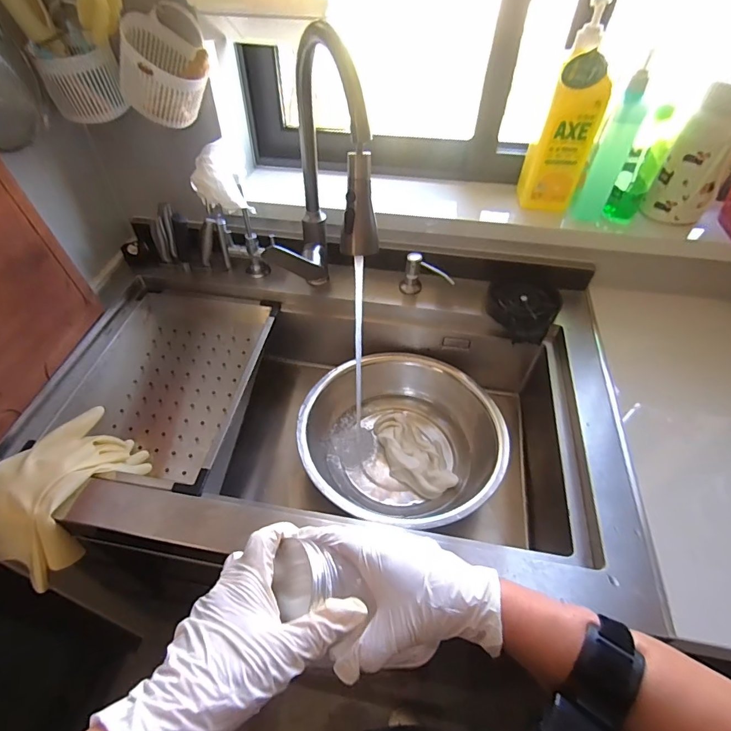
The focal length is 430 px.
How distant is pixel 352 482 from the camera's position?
73.7cm

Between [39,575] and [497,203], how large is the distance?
976 millimetres

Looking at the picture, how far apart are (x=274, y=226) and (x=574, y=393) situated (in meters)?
0.613

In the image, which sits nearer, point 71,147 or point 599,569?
point 599,569

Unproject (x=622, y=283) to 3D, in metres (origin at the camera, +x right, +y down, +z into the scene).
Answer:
(0.590, -0.186, 1.042)

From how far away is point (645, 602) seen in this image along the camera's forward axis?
1.522ft

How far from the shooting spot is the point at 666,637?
44.8cm

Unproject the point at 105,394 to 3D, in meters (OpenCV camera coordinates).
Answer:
(-0.469, 0.053, 0.760)

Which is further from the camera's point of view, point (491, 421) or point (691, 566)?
point (691, 566)

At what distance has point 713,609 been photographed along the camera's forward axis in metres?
1.184

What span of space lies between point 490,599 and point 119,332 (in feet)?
2.580

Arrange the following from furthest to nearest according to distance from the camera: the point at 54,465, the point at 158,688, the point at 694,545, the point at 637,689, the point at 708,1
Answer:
the point at 694,545, the point at 708,1, the point at 54,465, the point at 637,689, the point at 158,688

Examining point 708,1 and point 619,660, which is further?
point 708,1

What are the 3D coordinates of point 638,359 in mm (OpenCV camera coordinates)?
(665, -11, 1096)

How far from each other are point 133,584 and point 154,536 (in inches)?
23.73

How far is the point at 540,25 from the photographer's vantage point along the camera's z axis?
73.1 centimetres

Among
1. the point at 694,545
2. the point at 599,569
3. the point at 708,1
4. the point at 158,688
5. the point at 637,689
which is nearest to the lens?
the point at 158,688

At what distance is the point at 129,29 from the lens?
63.5 centimetres

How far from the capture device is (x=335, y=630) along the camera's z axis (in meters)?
0.263

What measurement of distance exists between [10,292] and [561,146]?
860 millimetres

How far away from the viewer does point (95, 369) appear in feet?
2.471

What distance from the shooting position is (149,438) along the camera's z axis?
0.718m

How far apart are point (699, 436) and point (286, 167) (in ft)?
3.697
